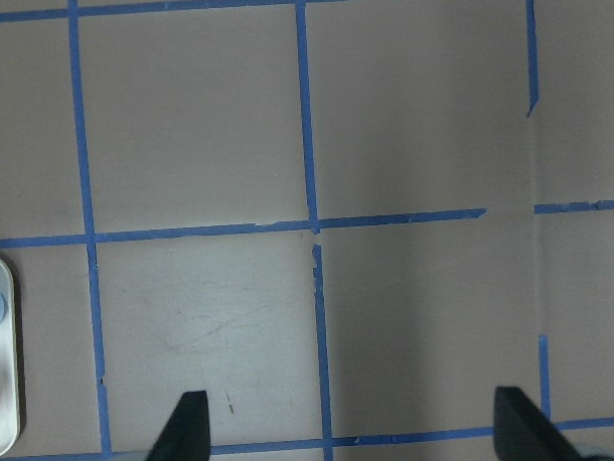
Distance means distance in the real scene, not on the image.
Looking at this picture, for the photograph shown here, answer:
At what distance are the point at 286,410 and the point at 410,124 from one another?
0.34m

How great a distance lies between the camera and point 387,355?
51.0 centimetres

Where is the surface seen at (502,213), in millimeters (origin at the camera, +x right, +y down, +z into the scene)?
(212, -18, 504)

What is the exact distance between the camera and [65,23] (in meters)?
0.50

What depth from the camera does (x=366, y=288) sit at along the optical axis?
50.7cm

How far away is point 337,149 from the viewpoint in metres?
0.50

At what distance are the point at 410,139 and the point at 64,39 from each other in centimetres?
38.3

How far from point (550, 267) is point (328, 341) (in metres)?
0.26

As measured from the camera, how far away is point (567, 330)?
509 mm

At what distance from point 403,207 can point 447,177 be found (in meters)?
0.06

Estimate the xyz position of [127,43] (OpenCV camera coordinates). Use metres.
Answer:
(-0.191, -0.198, 0.498)

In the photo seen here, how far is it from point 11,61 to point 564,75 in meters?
0.59

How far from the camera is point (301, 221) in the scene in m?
0.51

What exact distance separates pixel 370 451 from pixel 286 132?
14.22 inches

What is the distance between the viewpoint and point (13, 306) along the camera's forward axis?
0.50 metres

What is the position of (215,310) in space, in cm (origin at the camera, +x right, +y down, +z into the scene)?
(-9.9, 8.7, 50.8)

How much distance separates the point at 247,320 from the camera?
0.51 meters

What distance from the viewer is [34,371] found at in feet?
1.68
